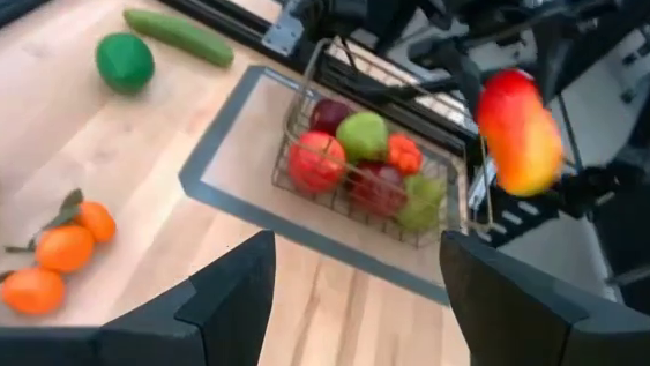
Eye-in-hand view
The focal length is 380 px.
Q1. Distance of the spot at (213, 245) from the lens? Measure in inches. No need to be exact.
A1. ~17 inches

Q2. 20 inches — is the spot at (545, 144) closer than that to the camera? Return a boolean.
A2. true

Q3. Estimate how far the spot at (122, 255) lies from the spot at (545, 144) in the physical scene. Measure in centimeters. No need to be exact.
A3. ~42 centimeters

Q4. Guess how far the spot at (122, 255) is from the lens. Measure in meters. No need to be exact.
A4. ~0.38 meters

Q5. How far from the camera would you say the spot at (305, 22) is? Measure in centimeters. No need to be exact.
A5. ~62 centimeters

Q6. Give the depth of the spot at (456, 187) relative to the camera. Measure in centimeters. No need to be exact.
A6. ~67 centimeters

